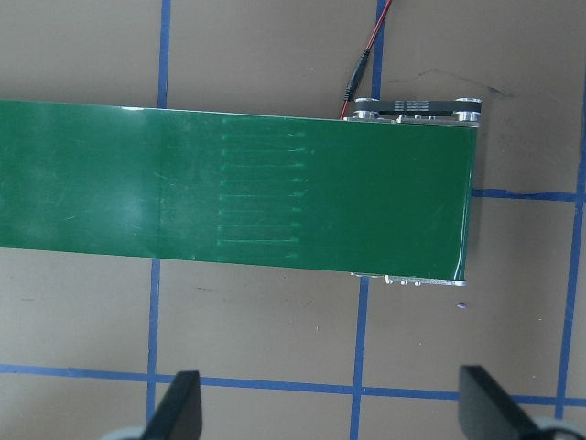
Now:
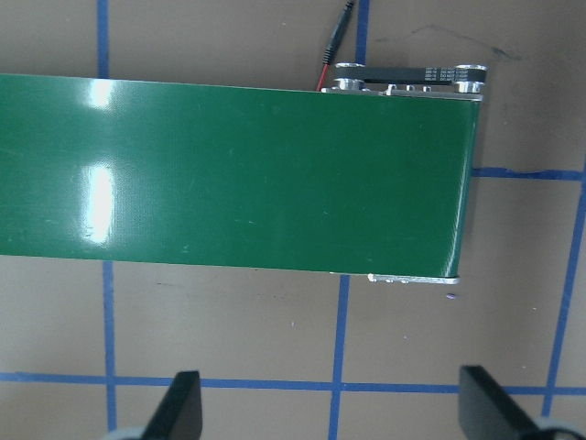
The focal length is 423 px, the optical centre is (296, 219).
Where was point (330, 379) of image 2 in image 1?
[351, 383]
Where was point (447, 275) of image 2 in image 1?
[455, 277]
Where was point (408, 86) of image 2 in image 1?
[416, 116]
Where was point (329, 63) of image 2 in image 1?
[349, 100]
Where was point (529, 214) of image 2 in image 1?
[529, 230]
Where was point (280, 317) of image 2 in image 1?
[305, 322]
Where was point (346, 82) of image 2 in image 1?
[364, 113]
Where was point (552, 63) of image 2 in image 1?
[541, 100]
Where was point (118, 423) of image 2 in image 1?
hidden
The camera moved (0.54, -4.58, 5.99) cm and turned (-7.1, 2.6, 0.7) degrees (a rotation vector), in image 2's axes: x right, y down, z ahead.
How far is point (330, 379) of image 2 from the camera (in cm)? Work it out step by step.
Same point in image 1: (351, 383)
Lens distortion: small
With the camera's turn undone = (351, 383) rotated by (7.1, -2.6, -0.7) degrees = (331, 324)
Parallax in y = 324 − 379 = -55 px
Pixels from centre = 324 − 219 = 105 px
Depth = (focal length × move down − pixels from centre × move ahead) / parallax = (423 × (-4.58) − 105 × 5.99) / (-55) = (-1937.34 − 628.95) / (-55) = -2566.29 / (-55) = 46.7 cm
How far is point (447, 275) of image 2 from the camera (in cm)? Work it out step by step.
Same point in image 1: (455, 277)
Lens distortion: small
With the camera's turn undone = (455, 277) rotated by (7.1, -2.6, -0.7) degrees = (432, 222)
Parallax in y = 222 − 275 = -53 px
Pixels from centre = 222 − 219 = 3 px
Depth = (focal length × move down − pixels from centre × move ahead) / parallax = (423 × (-4.58) − 3 × 5.99) / (-53) = (-1937.34 − 17.97) / (-53) = -1955.31 / (-53) = 36.9 cm
